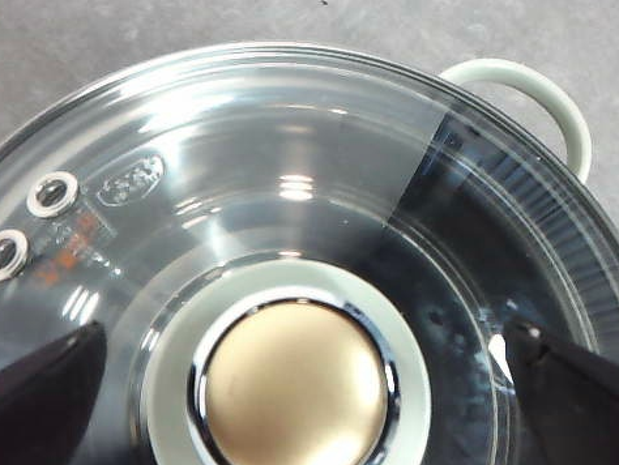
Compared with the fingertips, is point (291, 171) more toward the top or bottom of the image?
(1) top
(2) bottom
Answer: 1
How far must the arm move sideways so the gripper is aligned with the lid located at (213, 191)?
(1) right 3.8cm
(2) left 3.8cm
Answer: 2
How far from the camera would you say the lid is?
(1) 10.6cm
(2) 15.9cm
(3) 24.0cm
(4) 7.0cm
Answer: 3
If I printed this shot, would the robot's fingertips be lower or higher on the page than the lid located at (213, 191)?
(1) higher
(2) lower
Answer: 2
